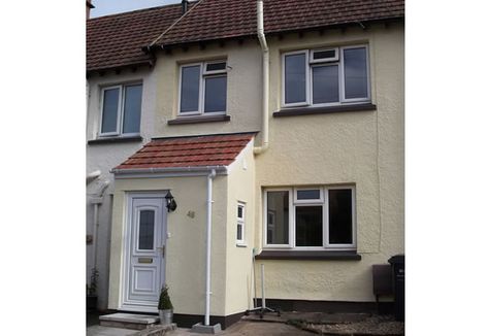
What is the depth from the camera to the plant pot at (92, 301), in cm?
1125.8
